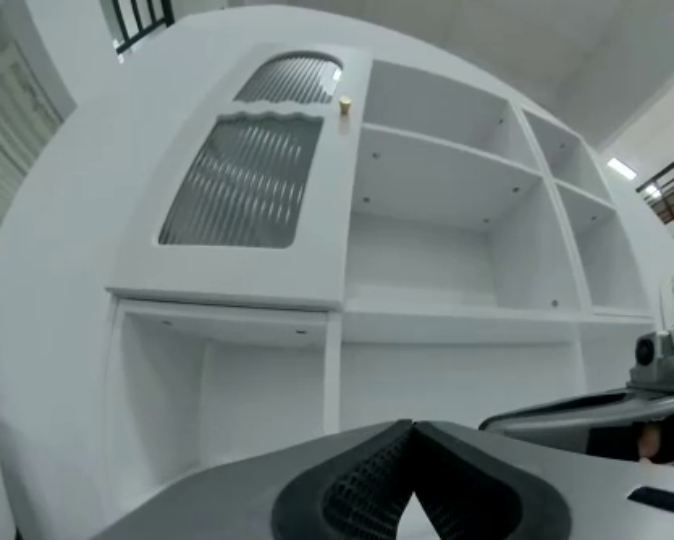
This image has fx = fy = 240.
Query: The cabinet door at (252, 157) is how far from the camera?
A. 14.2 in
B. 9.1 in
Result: A. 14.2 in
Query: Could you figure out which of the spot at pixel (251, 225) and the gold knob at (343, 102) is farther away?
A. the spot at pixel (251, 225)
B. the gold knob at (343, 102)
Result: B. the gold knob at (343, 102)
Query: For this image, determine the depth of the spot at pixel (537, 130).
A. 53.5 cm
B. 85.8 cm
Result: A. 53.5 cm
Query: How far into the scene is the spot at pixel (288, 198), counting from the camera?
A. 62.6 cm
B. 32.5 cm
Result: B. 32.5 cm
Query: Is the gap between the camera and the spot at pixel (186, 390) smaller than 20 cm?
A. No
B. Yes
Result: A. No
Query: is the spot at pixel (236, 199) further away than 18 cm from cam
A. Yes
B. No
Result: A. Yes
